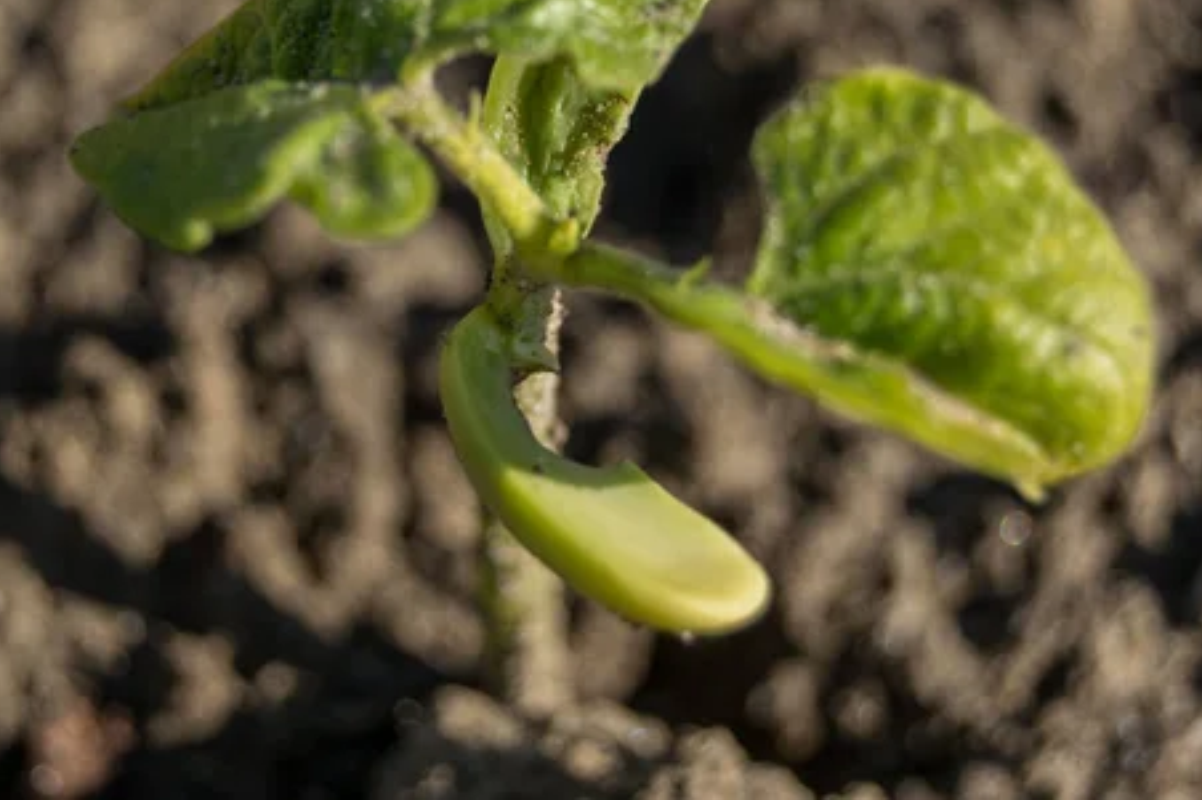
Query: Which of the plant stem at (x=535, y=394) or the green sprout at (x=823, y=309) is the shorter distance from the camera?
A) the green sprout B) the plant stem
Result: A)
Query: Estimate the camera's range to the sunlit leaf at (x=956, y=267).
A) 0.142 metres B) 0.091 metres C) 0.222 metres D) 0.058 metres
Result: A)
